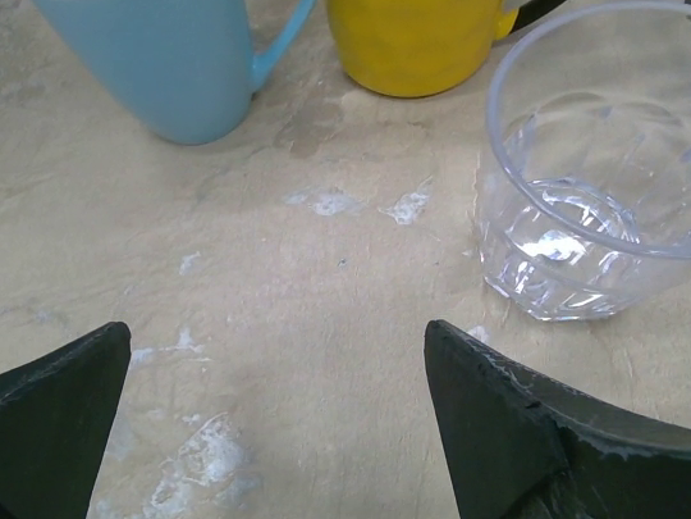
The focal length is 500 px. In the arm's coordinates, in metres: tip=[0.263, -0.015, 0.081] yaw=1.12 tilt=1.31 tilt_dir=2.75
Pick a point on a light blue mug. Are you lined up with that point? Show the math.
Light blue mug: at (150, 8)
Spot straight below the gripper: (311, 381)
Gap right in the picture ≈ -0.042 m
Gap up in the picture ≈ 0.114 m
Picture right, in the arm's axes = (cos(yaw), sin(yaw)) = (cos(1.12), sin(1.12)) = (0.436, 0.900)
Picture up, in the arm's axes = (-sin(yaw), cos(yaw)) = (-0.900, 0.436)
Move = gap right × picture right + gap up × picture up = -0.042 × (0.436, 0.900) + 0.114 × (-0.900, 0.436) = (-0.121, 0.012) m
Target = tip + move = (0.263, -0.015) + (-0.121, 0.012) = (0.142, -0.003) m
Length of the move = √((-0.121)² + 0.012²) = 0.122 m
Lined up (within 0.02 m)? 0.122 ≥ 0.02, so no
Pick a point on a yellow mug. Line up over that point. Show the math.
Yellow mug: at (415, 4)
Spot straight below the gripper: (311, 381)
Gap right in the picture ≈ 0.054 m
Gap up in the picture ≈ 0.132 m
Picture right, in the arm's axes = (cos(yaw), sin(yaw)) = (cos(1.12), sin(1.12)) = (0.436, 0.900)
Picture up, in the arm's axes = (-sin(yaw), cos(yaw)) = (-0.900, 0.436)
Move = gap right × picture right + gap up × picture up = 0.054 × (0.436, 0.900) + 0.132 × (-0.900, 0.436) = (-0.095, 0.106) m
Target = tip + move = (0.263, -0.015) + (-0.095, 0.106) = (0.168, 0.091) m
Length of the move = √((-0.095)² + 0.106²) = 0.142 m
Lined up to begin with (within 0.02 m)? 0.142 ≥ 0.02, so no
